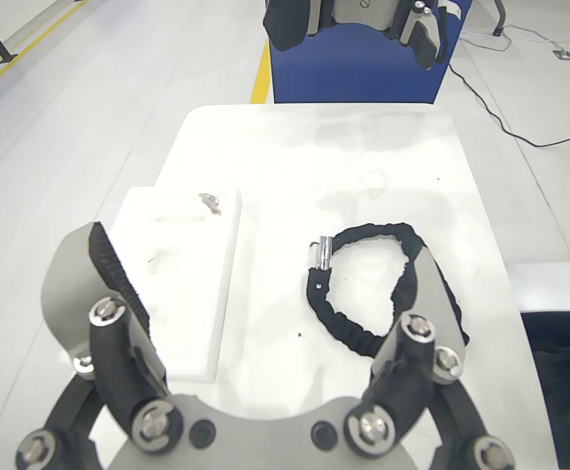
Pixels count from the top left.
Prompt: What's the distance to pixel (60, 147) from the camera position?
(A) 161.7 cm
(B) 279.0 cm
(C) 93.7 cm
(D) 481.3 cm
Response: A

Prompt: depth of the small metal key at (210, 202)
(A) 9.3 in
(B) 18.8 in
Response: B

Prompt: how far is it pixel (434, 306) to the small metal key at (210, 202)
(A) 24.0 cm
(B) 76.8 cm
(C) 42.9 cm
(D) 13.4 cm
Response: C

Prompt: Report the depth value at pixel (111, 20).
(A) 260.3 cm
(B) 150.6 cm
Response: A

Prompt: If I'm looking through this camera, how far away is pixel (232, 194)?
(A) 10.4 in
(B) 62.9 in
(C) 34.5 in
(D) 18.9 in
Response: D

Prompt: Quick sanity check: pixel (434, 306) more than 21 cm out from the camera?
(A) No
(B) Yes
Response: A

